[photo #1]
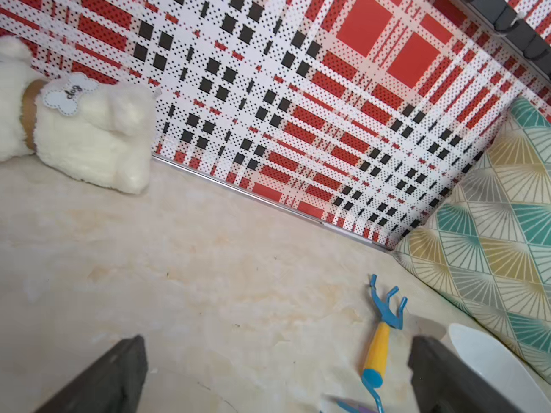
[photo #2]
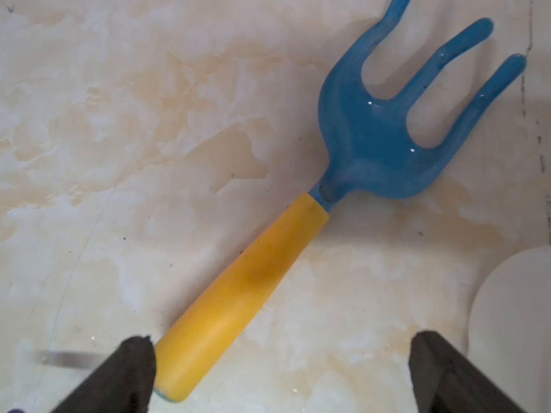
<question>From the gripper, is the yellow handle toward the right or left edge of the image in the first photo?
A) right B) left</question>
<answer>A</answer>
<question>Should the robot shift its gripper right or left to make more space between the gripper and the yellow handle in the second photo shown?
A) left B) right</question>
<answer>B</answer>
